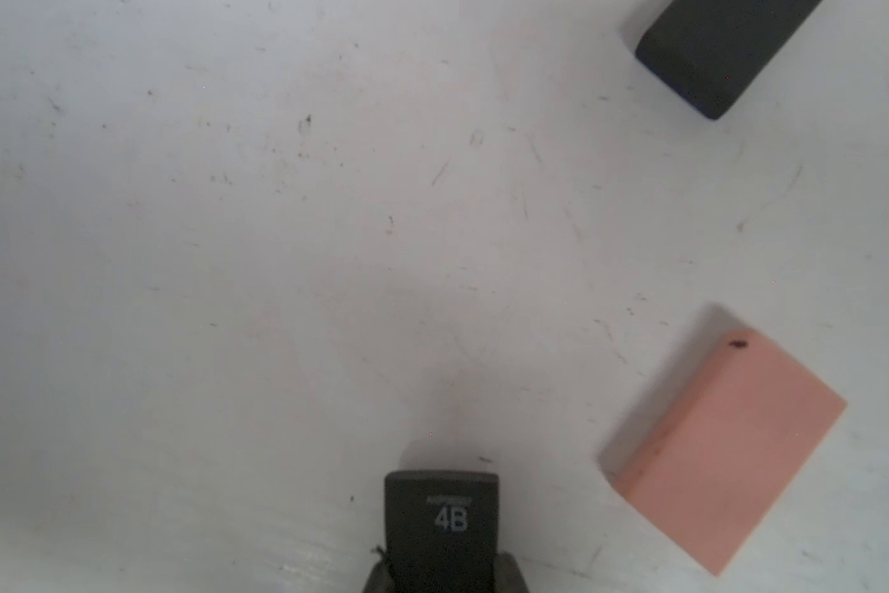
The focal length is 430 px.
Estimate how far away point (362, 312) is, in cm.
10.7
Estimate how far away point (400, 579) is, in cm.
9.1
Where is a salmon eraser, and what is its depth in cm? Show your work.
Pixel: (754, 412)
Edges: (663, 532), (795, 359)
Size in the image = √((795 - 663)² + (532 - 359)²) = 218 px
True size ≈ 4.3 cm
Depth = focal length · true size / size in the image = 430 · 4.3 / 218 = 8.5 cm
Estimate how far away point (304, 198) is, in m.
0.11
